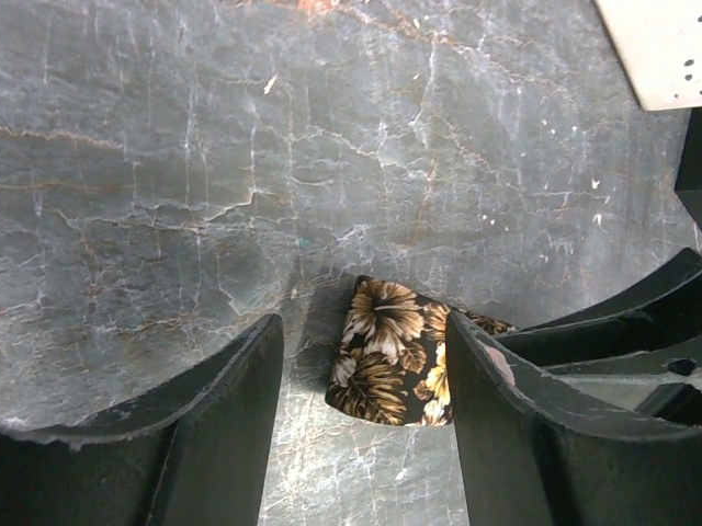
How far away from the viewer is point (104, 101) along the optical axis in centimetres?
13.0

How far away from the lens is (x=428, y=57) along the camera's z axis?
0.669 feet

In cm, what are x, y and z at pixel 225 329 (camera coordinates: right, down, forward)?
(-4.1, 2.2, 15.7)

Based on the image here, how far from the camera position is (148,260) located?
141 mm

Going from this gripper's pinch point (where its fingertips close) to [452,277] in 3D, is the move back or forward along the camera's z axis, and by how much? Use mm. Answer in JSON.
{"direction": "forward", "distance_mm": 78}

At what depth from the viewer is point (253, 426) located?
0.11 m

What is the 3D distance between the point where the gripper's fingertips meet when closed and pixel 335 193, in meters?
0.06

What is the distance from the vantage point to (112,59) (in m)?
0.13

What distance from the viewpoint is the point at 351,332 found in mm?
169

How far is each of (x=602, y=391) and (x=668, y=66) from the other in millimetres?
239

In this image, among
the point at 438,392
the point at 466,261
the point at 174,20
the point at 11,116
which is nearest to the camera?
the point at 11,116

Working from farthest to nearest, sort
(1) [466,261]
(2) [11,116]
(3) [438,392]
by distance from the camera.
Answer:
1. (1) [466,261]
2. (3) [438,392]
3. (2) [11,116]

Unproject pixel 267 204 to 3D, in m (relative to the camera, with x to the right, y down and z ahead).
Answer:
(-0.028, -0.020, 0.163)

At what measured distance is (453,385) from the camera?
12.8 centimetres

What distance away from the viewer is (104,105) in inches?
5.12

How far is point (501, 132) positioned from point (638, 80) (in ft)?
0.52

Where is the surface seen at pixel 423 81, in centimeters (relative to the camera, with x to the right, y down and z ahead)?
(3.2, -7.8, 20.3)

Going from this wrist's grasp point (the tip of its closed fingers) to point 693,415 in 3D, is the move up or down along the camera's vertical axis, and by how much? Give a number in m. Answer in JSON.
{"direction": "down", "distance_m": 0.042}

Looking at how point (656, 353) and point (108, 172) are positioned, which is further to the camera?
point (656, 353)

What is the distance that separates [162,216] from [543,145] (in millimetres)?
215

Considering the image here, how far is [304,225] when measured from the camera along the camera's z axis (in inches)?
6.80

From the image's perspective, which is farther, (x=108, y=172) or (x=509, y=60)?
(x=509, y=60)

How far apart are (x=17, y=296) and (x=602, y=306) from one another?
0.738 ft

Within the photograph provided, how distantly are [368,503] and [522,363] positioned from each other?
138 mm

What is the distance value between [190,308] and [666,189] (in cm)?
41.2

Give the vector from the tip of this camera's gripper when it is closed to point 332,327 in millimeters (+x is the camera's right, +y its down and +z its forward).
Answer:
(-10, 6, 36)
